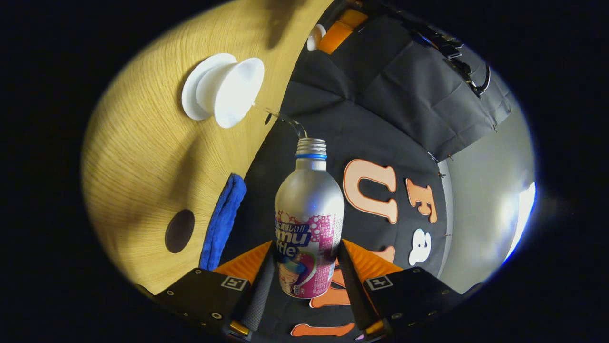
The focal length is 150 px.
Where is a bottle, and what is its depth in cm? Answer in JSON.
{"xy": [309, 229], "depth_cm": 10.3}
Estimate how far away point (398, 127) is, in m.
0.829
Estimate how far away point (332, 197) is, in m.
0.110
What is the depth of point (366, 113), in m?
0.728
